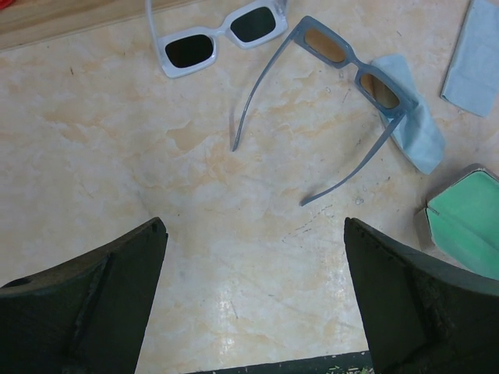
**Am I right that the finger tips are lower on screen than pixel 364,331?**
No.

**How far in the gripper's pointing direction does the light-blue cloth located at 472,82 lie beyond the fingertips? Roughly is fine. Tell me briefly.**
About 25 cm.

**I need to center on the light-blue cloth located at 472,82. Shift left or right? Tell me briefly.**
Going by the photo, right.

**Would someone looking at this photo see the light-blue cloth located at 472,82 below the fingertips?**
No.

